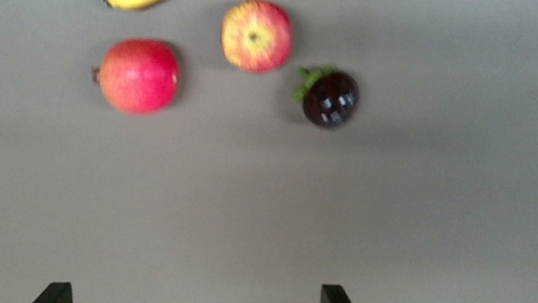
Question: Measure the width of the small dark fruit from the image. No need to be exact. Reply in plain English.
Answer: About 0.06 m.

